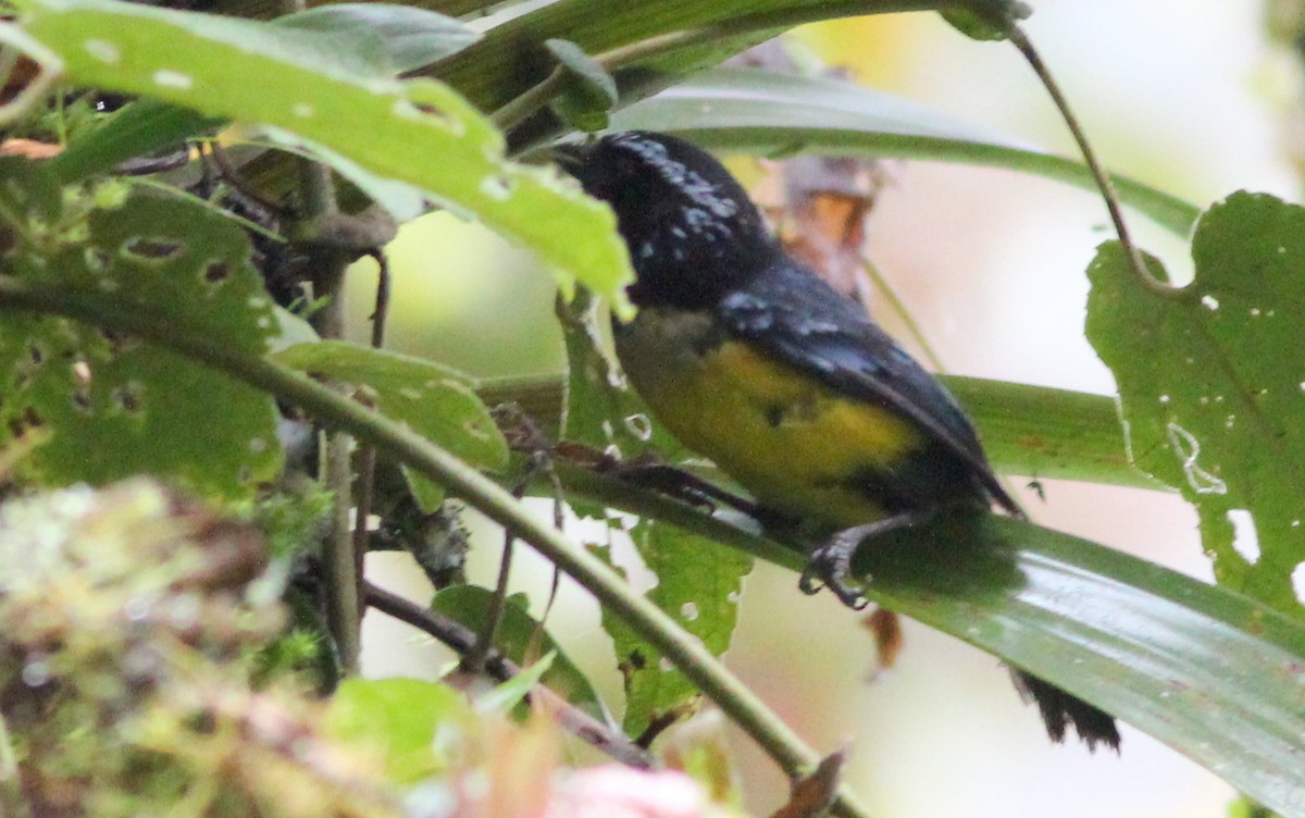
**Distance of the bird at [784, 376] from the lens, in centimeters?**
38 cm.

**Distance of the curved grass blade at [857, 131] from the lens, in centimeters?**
38 cm.

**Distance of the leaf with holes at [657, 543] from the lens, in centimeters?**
35 cm.

